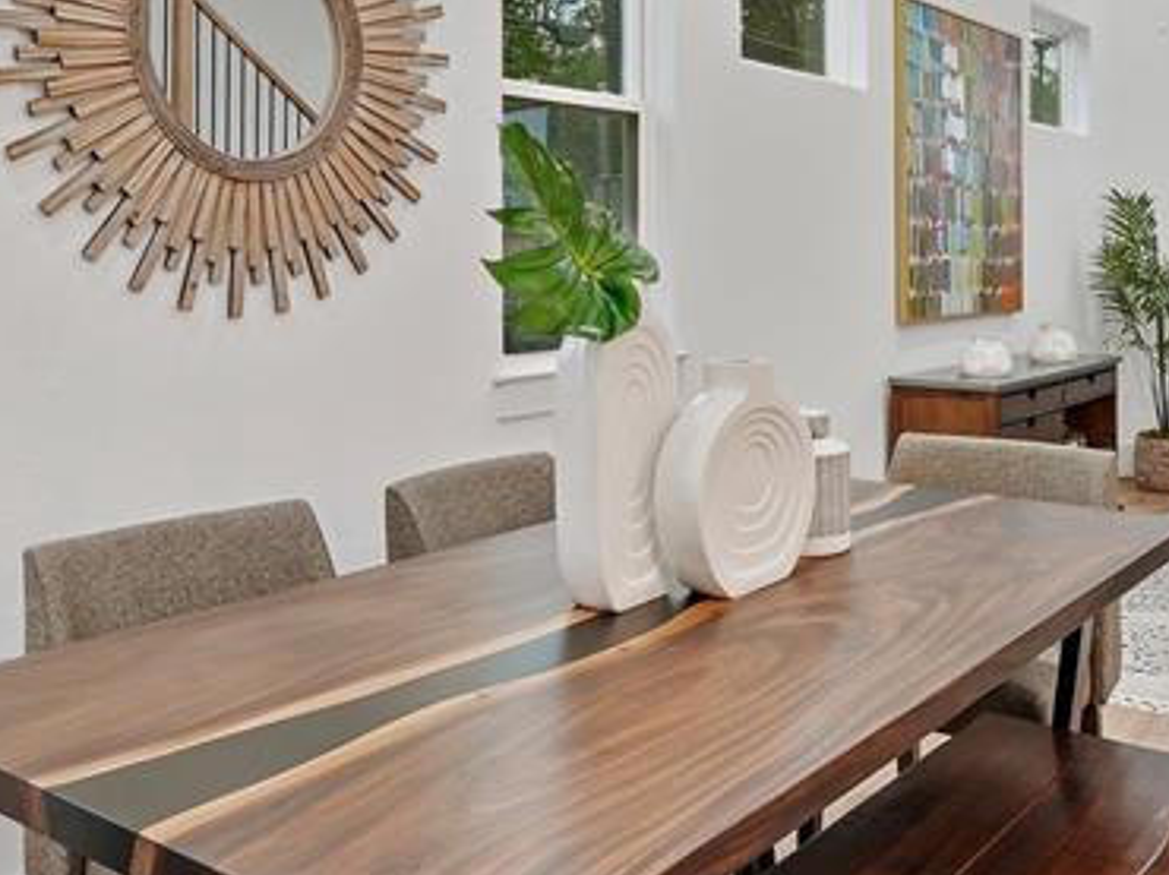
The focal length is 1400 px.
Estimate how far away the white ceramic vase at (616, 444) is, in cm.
174.1
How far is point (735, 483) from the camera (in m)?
1.832
